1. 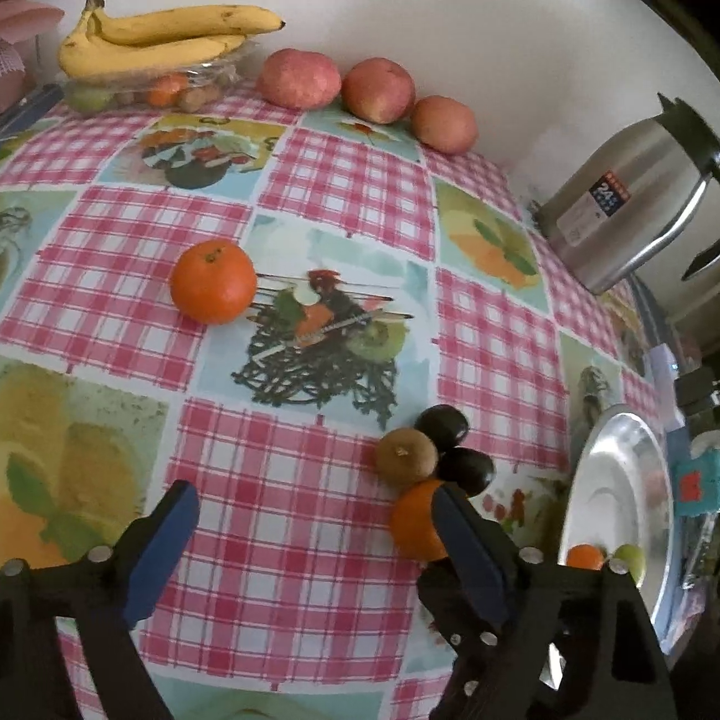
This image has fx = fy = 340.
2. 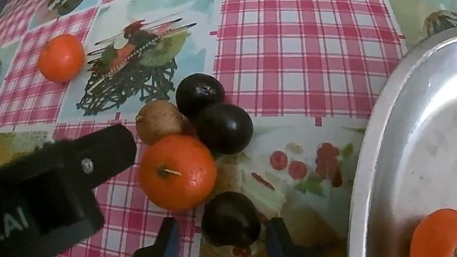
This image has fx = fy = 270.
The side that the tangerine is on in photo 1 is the left.
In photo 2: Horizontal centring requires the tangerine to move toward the left.
